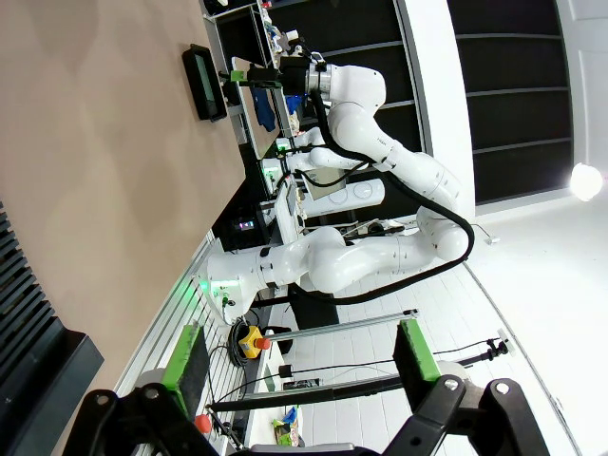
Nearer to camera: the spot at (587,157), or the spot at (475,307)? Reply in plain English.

Of the spot at (587,157) and the spot at (475,307), the shallower in depth is the spot at (475,307).

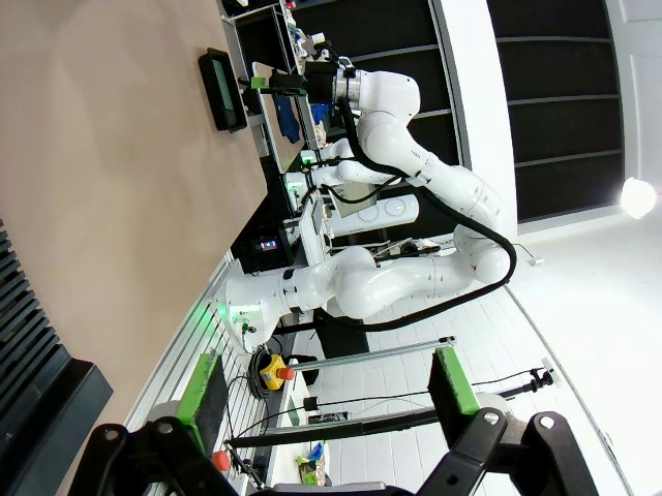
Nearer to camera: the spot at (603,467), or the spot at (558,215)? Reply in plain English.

Of the spot at (603,467) and the spot at (558,215), the shallower in depth is the spot at (603,467).

